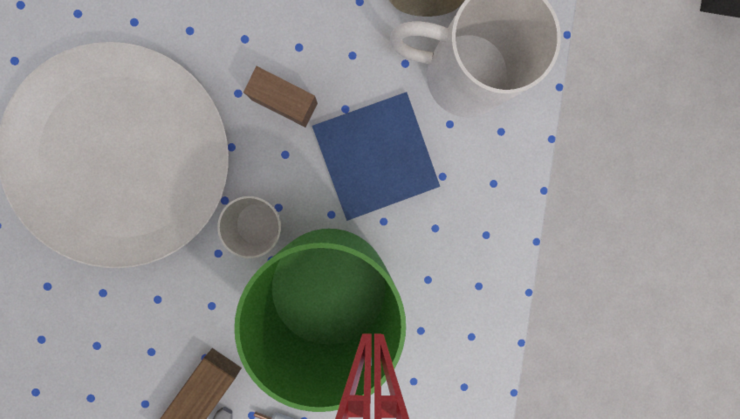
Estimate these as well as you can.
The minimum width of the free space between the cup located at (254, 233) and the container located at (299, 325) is 0.6 centimetres.
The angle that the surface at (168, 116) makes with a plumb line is 90°.
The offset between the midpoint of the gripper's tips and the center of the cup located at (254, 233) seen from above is 9.0 centimetres.
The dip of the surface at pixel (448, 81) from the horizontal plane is 90°.
